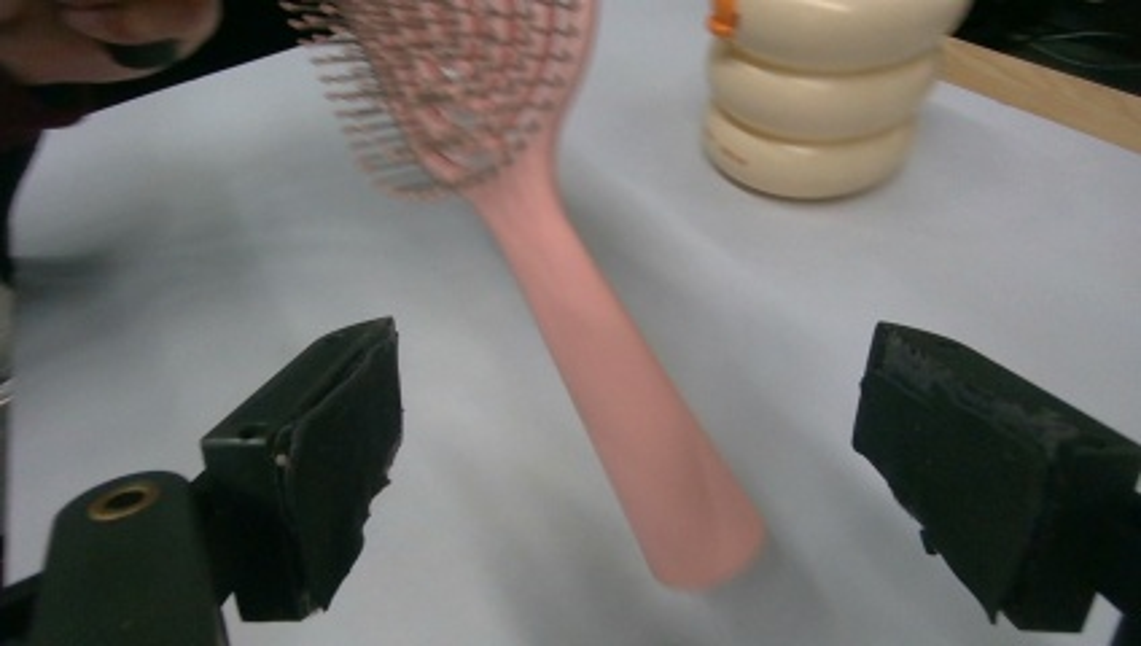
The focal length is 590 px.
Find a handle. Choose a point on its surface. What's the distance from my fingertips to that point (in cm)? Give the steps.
Where the fingertips would meet: at (615, 356), depth ≈ 11.2 cm
Handle: at (606, 364), depth ≈ 14.3 cm
Forward = object depth - fingertip depth = 14.3 - 11.2 = 3.1 cm
Right of the fingertips ≈ 0.0 cm
Down from the fingertips ≈ 0.4 cm
Total distance = √(forward² + right² + down²) = √(3.1² + 0.0² + 0.4²) = 3.1 cm
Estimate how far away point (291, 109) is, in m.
0.404
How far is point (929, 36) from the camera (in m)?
0.228
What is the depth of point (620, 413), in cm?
14.1
